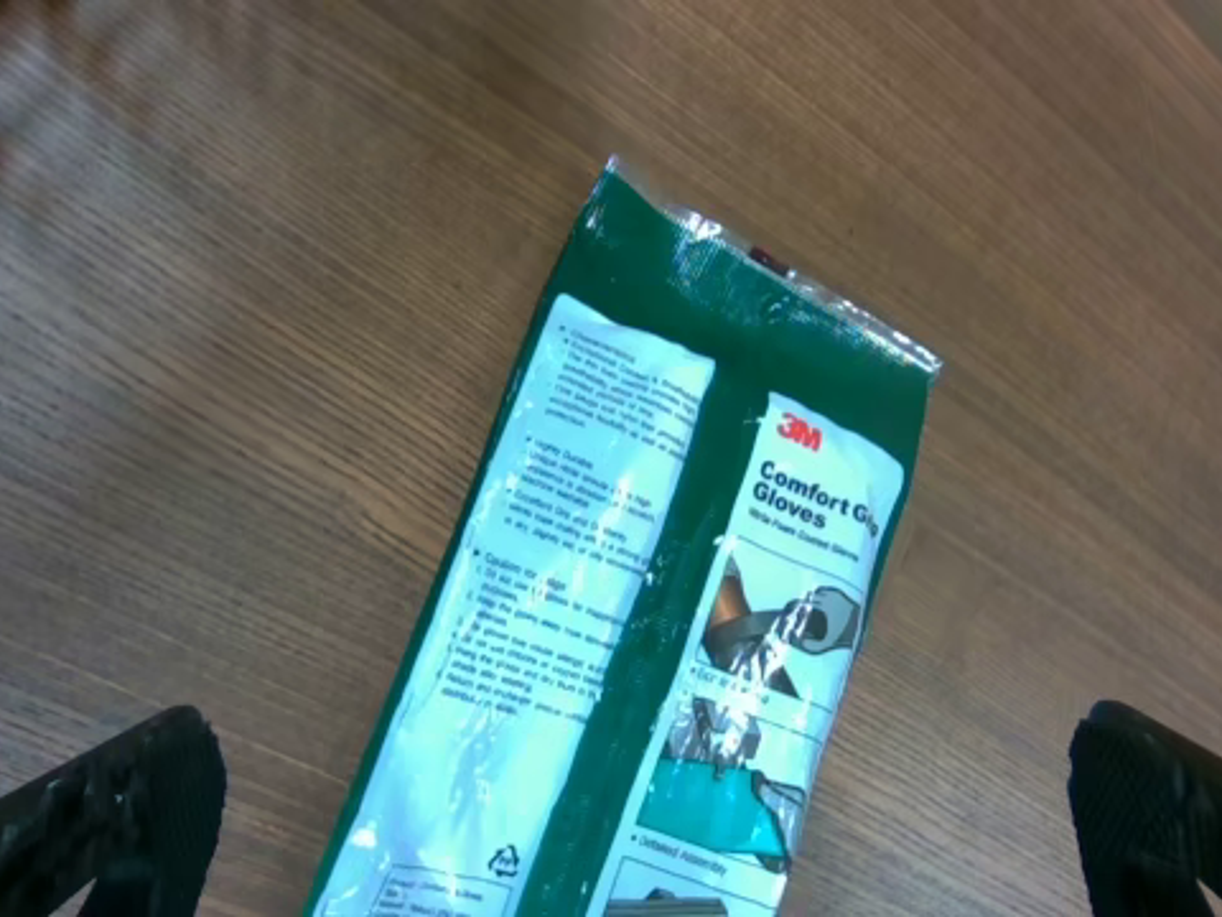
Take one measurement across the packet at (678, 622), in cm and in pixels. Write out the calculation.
Real span: about 12.5 cm
Opposite edges: (454, 536), (843, 686)
Apparent span = sqrt((843 - 454)^2 + (686 - 536)^2) = 417 px
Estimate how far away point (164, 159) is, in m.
0.211
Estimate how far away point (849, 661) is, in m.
0.256
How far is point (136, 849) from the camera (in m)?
0.079
